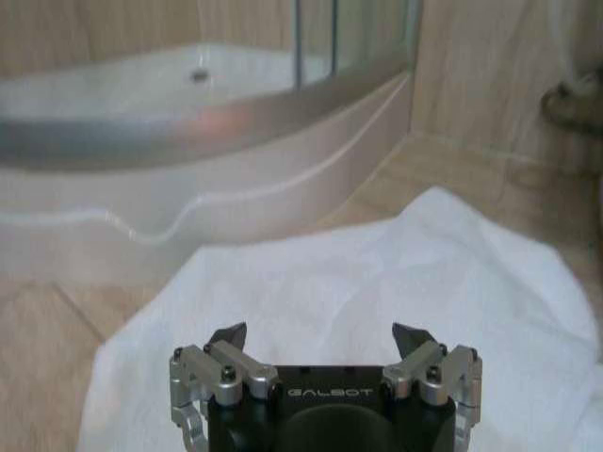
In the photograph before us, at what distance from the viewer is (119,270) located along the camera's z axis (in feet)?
1.679

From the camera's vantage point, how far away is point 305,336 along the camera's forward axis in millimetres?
384

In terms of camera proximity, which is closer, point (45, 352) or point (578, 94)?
point (45, 352)

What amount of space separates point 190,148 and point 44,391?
0.308 m

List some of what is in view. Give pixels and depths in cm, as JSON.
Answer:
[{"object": "white cloth", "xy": [377, 301], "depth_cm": 40.7}]

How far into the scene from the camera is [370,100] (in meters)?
0.692

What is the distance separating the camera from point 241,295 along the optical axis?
0.438 metres

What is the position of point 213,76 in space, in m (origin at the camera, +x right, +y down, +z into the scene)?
(-0.313, -0.391, 1.047)

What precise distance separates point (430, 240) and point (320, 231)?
0.673ft

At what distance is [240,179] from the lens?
0.510 metres

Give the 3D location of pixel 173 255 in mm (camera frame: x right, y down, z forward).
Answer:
(-218, 32, 510)

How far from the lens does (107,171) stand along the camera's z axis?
18.50 inches

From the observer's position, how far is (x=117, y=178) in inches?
18.59

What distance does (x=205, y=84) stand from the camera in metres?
1.010

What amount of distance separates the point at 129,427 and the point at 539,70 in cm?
94.2

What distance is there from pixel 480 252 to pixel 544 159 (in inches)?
19.76

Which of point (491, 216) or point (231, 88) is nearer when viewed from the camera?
point (491, 216)
